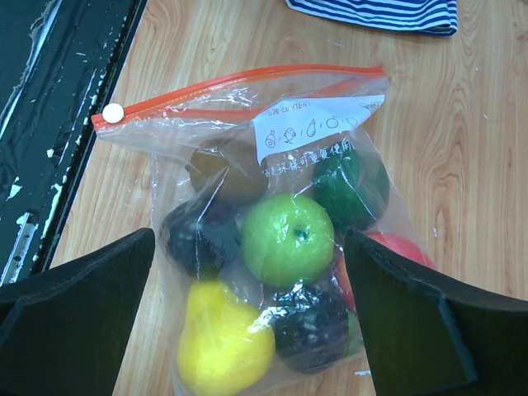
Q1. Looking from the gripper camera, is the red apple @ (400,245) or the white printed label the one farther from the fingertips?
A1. the red apple

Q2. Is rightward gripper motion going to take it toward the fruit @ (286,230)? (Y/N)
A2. Y

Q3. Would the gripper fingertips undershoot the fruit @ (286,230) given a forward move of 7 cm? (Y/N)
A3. N

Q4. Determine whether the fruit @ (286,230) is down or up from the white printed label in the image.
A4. down

